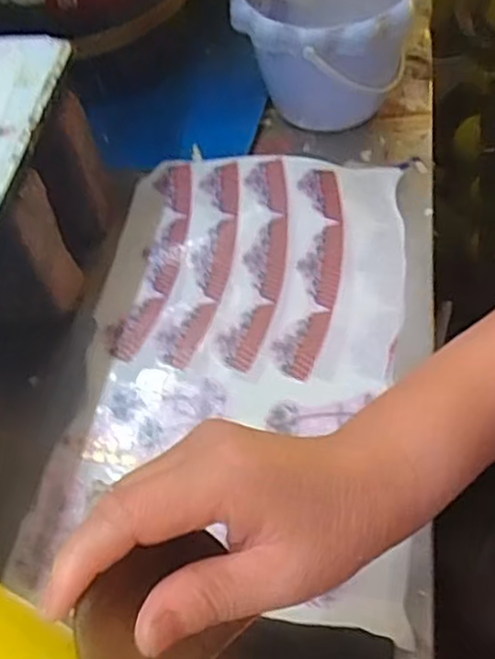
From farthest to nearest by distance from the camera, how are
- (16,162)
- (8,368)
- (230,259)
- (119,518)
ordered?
(230,259)
(8,368)
(16,162)
(119,518)

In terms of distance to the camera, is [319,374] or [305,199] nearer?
[319,374]

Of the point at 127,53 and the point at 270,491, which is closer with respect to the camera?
the point at 270,491

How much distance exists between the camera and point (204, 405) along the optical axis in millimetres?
493

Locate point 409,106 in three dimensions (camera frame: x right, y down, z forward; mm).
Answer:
(159, -217, 688)

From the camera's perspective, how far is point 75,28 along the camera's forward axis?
642mm

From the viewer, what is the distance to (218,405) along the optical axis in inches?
19.41

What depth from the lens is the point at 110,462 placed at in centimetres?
47.5

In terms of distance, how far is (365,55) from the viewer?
0.572 m

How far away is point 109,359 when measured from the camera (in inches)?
20.74

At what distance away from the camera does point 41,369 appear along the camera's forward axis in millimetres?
525

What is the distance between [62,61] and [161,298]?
7.24 inches

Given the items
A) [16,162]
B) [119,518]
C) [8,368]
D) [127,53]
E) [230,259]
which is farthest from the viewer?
[127,53]

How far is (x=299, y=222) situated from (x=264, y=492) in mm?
372

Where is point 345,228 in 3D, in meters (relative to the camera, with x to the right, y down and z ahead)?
(0.083, -0.082, 0.582)

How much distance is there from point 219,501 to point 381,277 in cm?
35.1

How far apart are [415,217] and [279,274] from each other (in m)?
0.133

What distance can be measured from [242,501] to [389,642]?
0.210 m

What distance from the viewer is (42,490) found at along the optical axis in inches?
18.50

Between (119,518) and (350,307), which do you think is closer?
(119,518)

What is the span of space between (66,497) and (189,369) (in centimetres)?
12.3

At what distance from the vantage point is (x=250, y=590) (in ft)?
0.805

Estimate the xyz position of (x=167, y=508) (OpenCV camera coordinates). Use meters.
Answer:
(-0.027, 0.062, 0.238)
